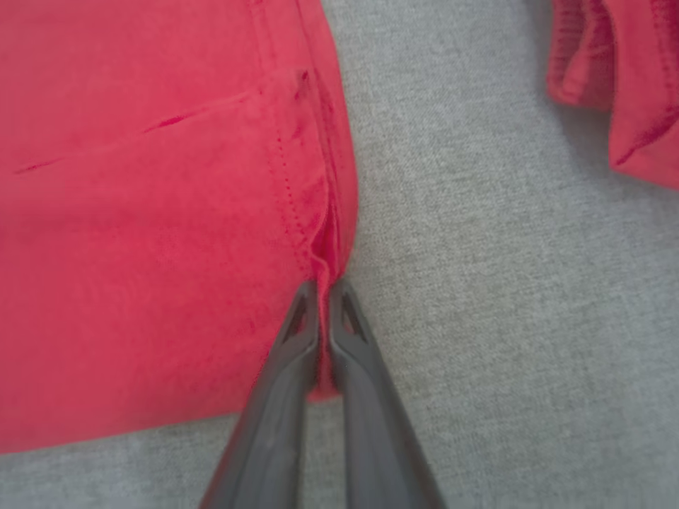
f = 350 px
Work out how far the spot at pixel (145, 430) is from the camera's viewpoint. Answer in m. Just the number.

0.095

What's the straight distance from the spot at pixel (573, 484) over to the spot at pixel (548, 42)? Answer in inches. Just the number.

5.6

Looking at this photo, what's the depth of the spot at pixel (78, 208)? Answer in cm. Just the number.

10.9

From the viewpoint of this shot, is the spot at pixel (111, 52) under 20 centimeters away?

yes

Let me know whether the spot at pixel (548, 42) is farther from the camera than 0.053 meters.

yes

